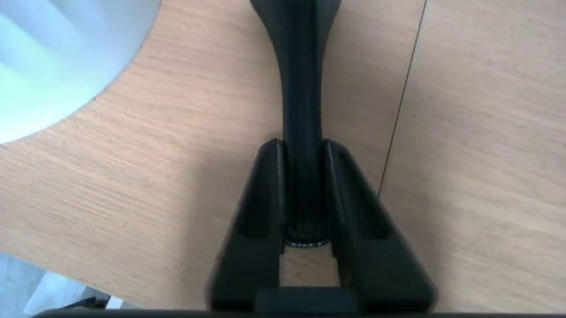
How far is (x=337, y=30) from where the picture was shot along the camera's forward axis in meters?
0.172

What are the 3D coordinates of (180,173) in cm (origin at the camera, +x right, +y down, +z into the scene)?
(-5.1, 0.9, 14.6)

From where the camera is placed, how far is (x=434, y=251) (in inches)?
5.35

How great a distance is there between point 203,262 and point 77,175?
79mm

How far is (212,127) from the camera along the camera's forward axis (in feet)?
0.504

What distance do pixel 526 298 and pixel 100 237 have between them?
200 millimetres

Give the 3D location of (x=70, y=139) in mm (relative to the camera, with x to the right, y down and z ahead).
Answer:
(-110, -9, 150)

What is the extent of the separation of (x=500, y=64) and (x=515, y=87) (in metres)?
0.015

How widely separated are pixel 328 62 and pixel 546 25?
13.4cm

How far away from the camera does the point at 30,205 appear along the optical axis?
14.1 cm

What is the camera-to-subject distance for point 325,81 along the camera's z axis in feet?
0.535

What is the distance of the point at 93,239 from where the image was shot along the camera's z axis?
0.449 feet

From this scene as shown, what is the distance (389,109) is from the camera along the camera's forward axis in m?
0.159

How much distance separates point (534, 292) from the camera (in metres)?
0.130
